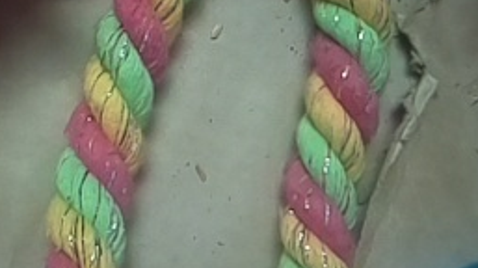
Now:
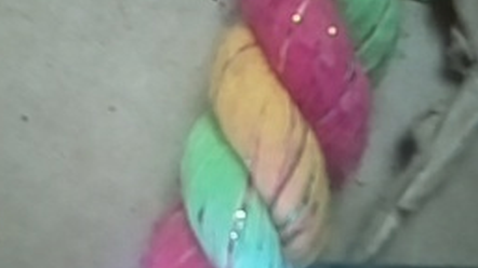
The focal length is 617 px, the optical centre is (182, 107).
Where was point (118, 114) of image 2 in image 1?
[258, 113]
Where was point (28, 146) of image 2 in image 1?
[219, 133]
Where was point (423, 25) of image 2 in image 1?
[395, 48]
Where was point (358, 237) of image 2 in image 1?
[384, 157]
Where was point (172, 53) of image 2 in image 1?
[278, 80]
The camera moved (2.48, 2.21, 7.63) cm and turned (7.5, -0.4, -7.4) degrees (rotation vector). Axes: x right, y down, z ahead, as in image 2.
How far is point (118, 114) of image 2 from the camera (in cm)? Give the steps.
In image 1: (258, 113)
Lens distortion: small
Corrected for the turn = (258, 113) rotated by (-7.5, 0.4, 7.4) degrees = (257, 204)
Disparity in x = 257 - 118 = 139 px
Pixels from centre = 257 - 182 = 75 px
Depth = (focal length × move right - pixels from centre × move ahead) / disparity = (617 × 2.48 - 75 × 7.63) / 139 = (1530.16 - 572.25) / 139 = 957.91 / 139 = 6.9 cm
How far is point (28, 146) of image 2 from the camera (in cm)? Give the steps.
In image 1: (219, 133)
Lens distortion: small
Corrected for the turn = (219, 133) rotated by (-7.5, 0.4, 7.4) degrees = (215, 220)
Disparity in x = 215 - 28 = 187 px
Pixels from centre = 215 - 182 = 33 px
Depth = (focal length × move right - pixels from centre × move ahead) / disparity = (617 × 2.48 - 33 × 7.63) / 187 = (1530.16 - 251.79) / 187 = 1278.37 / 187 = 6.8 cm
